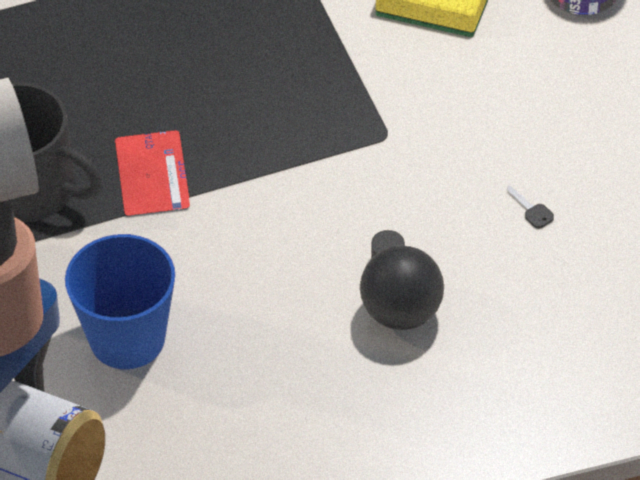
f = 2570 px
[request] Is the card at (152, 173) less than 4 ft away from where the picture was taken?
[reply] no
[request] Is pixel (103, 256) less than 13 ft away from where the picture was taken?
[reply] yes
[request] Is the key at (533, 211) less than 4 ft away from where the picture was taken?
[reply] no
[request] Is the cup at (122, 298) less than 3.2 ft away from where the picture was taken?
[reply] no
